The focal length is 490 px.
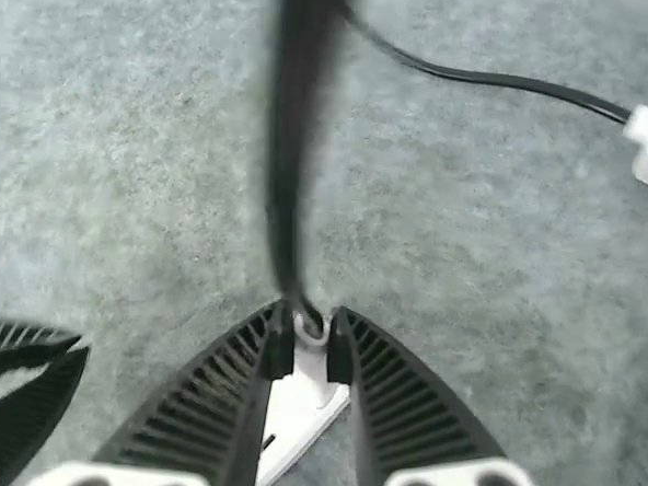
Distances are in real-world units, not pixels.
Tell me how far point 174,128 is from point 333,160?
0.079 meters

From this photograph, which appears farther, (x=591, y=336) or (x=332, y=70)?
(x=332, y=70)

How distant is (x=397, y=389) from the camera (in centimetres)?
9.7

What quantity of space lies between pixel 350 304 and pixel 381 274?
16 mm

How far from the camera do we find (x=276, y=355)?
0.364 ft

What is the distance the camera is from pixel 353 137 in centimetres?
20.3

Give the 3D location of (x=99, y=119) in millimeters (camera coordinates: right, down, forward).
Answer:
(-108, -60, 244)

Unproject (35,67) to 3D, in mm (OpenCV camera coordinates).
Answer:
(-152, -93, 267)

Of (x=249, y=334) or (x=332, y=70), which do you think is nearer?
(x=249, y=334)

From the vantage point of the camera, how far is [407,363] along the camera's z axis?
4.09 inches

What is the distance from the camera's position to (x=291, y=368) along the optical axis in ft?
0.385

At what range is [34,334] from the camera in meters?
0.169

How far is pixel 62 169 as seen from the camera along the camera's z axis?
0.789ft

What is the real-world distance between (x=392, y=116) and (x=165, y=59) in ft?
0.392

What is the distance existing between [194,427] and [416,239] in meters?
0.115

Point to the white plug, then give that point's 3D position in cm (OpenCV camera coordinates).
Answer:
(301,400), at (-0.7, 5.1, 16.2)

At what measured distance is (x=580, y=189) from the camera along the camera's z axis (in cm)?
17.1

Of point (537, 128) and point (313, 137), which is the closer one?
point (537, 128)
